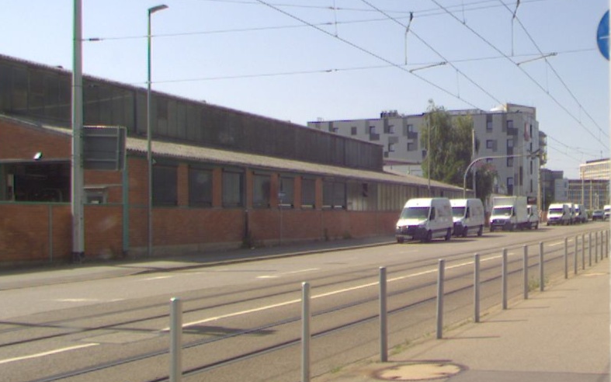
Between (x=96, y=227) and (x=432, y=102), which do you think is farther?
(x=432, y=102)

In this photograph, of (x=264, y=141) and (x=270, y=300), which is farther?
(x=264, y=141)

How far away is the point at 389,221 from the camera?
53.4m

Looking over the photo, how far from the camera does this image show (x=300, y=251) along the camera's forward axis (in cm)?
3478

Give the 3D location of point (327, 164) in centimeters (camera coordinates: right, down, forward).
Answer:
(165, -169, 5317)

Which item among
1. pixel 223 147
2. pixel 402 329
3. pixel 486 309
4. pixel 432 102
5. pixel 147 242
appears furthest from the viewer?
pixel 432 102

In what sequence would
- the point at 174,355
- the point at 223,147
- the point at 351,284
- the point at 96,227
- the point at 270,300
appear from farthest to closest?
the point at 223,147, the point at 96,227, the point at 351,284, the point at 270,300, the point at 174,355

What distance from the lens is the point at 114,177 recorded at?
3064 centimetres

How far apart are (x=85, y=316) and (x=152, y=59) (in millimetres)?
20019

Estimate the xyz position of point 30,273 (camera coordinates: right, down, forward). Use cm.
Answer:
(-772, 231, 2393)

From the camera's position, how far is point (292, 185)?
41.3 meters

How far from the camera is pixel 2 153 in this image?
109 feet

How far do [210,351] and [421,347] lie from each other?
7.74 ft

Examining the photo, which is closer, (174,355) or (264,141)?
(174,355)

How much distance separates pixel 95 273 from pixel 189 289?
715 cm

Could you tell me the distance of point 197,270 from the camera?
25.1 meters

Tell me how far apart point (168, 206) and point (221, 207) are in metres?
3.57

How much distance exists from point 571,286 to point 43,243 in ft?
60.4

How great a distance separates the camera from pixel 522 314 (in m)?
10.5

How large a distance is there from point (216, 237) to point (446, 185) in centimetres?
3591

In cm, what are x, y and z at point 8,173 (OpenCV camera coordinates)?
(-1159, -63, 3357)

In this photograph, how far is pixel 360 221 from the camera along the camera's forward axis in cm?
4908

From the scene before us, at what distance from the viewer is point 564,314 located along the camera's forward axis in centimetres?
1001
